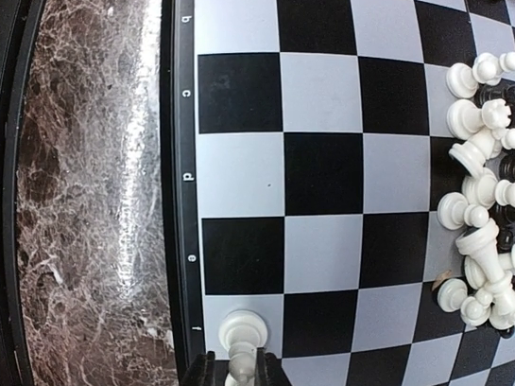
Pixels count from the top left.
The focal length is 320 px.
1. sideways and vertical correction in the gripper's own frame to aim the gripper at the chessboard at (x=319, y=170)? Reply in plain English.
You'd move 3 cm to the right and 5 cm up.
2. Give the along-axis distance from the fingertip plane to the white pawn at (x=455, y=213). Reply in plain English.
Roughly 4 cm ahead of the tips.
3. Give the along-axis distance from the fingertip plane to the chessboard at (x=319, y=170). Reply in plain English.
Roughly 5 cm ahead of the tips.
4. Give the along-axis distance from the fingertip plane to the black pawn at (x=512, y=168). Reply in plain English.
Roughly 4 cm ahead of the tips.
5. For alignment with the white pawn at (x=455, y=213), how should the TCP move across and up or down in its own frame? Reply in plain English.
The in-plane displacement from the gripper axis to the white pawn at (x=455, y=213) amounts to 9 cm to the right and 4 cm up.
